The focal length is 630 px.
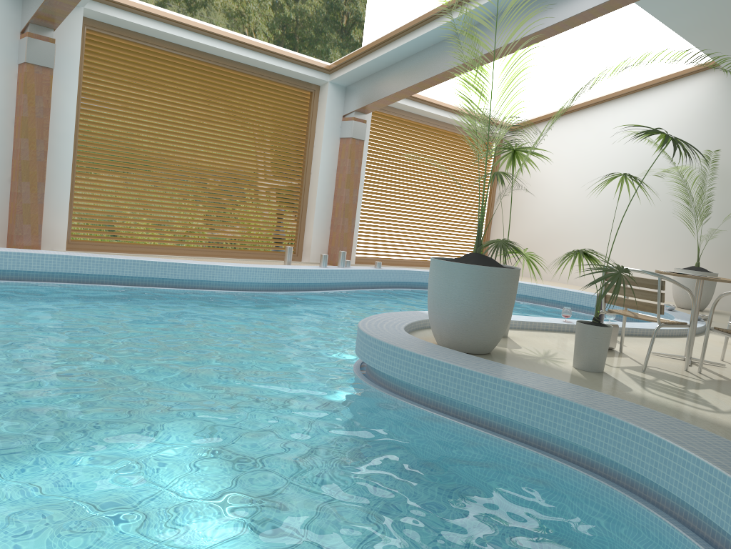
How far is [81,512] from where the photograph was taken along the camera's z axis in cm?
222

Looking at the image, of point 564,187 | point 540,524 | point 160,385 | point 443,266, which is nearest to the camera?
point 540,524

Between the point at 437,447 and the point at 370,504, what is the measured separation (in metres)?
0.83

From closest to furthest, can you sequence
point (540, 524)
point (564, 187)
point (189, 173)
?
point (540, 524)
point (189, 173)
point (564, 187)

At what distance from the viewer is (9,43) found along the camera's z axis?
7.37m

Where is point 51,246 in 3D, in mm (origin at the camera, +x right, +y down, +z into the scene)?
(-3966, -356, 7984)

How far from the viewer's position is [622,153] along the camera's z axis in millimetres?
12369

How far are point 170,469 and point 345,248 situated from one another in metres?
8.39

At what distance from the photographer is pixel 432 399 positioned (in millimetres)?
4000

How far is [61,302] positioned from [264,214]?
4.85 m

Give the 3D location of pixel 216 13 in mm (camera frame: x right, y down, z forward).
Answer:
(-4350, -7604, 18500)

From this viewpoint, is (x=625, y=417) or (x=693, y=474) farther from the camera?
(x=625, y=417)

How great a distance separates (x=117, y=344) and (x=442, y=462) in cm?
275

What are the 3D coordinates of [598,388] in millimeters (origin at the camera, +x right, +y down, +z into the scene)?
(1442, 705, 3918)

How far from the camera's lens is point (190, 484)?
2.54 m

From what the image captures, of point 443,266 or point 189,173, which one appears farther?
point 189,173

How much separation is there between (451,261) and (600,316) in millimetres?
2726

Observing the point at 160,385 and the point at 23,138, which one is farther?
the point at 23,138

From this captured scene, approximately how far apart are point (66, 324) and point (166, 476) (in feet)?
10.0

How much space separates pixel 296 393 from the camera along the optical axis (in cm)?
397

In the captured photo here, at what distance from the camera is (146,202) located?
9.25 m

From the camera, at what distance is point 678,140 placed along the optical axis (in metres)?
4.20

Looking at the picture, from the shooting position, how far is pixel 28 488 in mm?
2348
